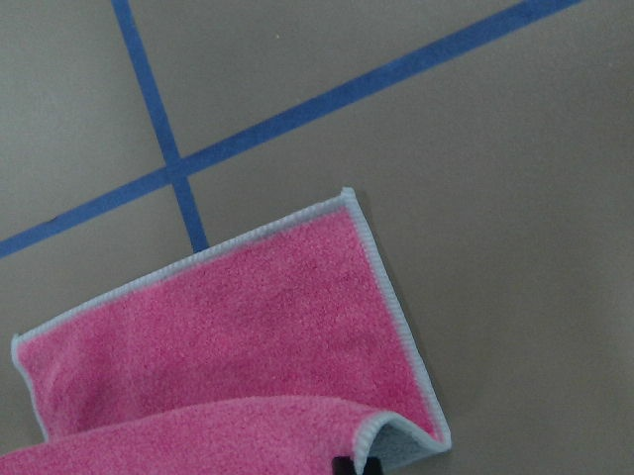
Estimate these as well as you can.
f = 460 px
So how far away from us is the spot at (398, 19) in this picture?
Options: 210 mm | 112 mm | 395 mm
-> 210 mm
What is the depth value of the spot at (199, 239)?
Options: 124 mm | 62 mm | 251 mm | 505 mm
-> 251 mm
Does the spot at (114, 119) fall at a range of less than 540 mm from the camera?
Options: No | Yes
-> Yes
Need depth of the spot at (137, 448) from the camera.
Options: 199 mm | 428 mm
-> 199 mm
